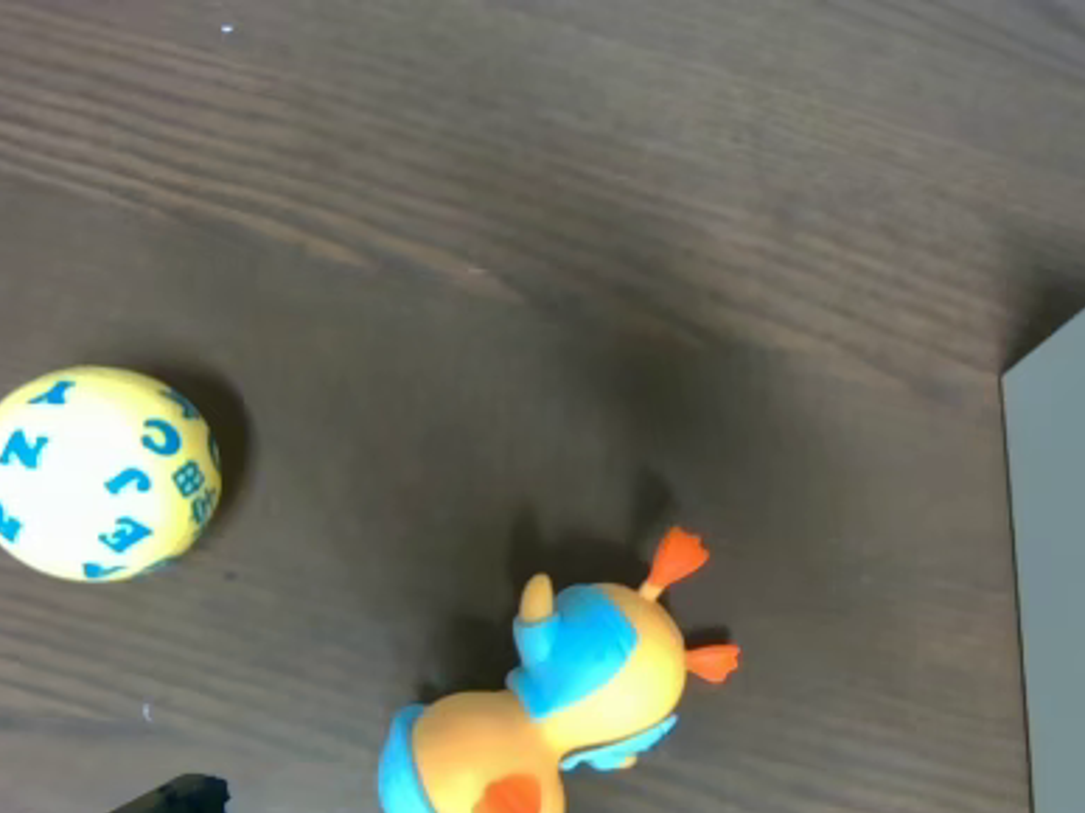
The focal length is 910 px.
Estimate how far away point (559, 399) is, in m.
0.347
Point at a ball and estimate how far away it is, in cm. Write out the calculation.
Position in the image: (96, 486)
Edge pixels: (93, 368), (93, 578)
Size in pixels = 578 - 368 = 210 px
Physical size ≈ 6.1 cm
Depth = focal length × physical size / size in pixels = 910 × 6.1 / 210 = 26.4 cm
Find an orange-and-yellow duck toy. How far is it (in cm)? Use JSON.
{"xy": [483, 747], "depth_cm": 25.8}
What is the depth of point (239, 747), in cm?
29.2
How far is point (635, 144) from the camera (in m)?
0.387
